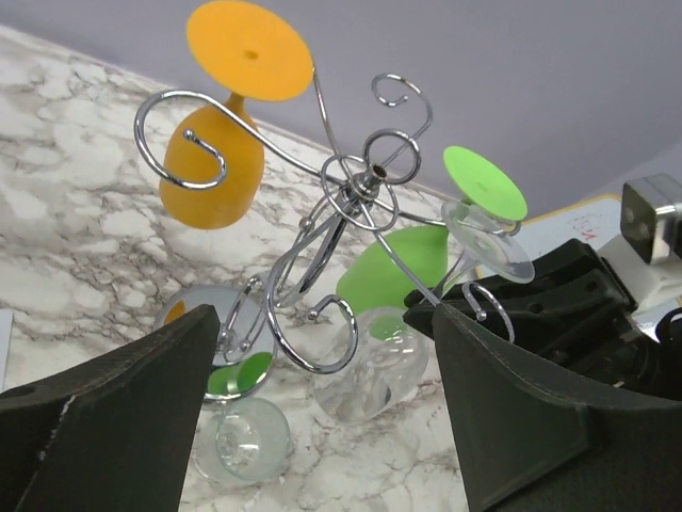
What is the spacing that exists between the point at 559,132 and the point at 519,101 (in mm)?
126

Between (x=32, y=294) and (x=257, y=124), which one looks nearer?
(x=32, y=294)

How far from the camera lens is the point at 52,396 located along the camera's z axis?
0.234 feet

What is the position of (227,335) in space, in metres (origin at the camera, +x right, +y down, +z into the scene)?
(-0.130, 0.082, 0.462)

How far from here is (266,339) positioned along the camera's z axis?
509mm

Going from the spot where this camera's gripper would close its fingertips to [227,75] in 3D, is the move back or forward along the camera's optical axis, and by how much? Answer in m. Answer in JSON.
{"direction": "forward", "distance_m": 0.078}

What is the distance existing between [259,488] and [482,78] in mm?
651

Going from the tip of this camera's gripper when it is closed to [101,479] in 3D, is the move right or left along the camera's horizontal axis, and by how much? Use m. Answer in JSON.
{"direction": "left", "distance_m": 0.039}

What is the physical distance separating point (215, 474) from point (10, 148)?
43.3cm

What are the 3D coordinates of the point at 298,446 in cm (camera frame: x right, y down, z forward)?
(-5.4, 21.8, 49.0)

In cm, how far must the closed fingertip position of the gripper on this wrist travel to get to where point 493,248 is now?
14.5

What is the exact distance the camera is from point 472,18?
0.57 meters

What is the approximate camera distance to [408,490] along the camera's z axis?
0.53m

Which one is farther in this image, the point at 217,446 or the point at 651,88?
the point at 651,88

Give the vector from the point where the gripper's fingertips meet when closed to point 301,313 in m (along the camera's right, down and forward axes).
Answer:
(-0.053, 0.052, 0.426)

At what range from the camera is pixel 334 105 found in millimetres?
692

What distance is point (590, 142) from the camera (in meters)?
0.79

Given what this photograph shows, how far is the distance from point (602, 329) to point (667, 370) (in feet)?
0.26

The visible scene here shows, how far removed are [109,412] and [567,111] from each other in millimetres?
826

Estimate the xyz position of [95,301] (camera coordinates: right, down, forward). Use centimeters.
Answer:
(-27.0, 4.3, 44.9)

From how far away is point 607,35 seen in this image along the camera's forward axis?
59.9 cm

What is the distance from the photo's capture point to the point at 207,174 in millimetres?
297

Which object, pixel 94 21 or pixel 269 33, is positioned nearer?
pixel 269 33

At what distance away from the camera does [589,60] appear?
2.079ft

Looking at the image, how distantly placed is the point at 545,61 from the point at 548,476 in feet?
2.34

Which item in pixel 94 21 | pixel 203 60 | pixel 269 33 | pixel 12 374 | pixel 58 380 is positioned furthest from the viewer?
pixel 94 21

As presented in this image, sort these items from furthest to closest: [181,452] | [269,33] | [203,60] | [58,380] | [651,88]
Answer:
[651,88], [269,33], [203,60], [181,452], [58,380]
